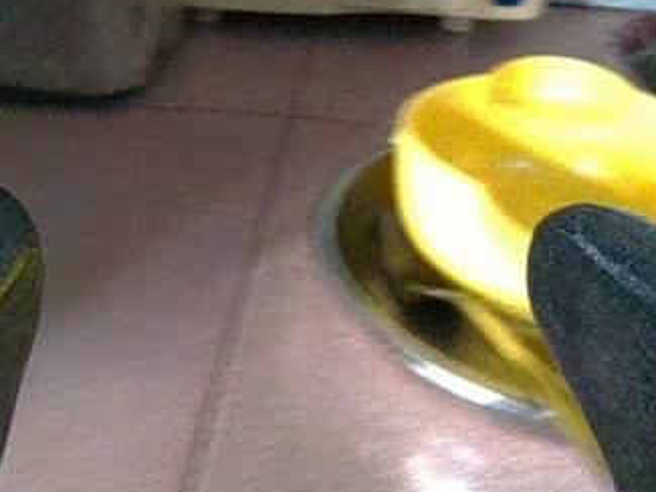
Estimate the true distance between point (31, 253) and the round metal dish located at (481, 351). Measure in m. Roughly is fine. 0.17 metres
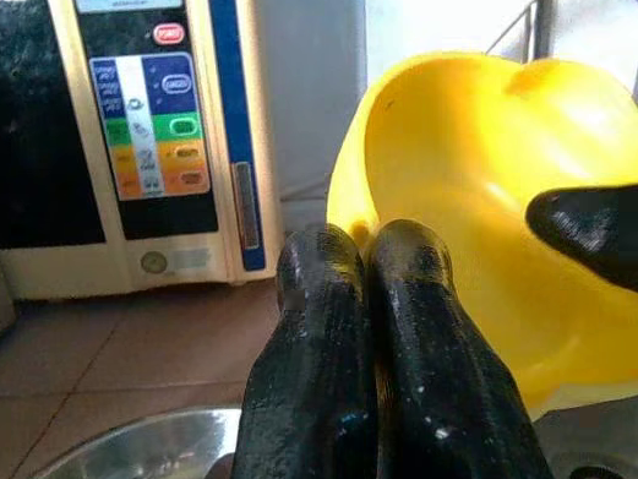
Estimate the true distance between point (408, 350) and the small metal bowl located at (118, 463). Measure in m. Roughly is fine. 0.21 metres
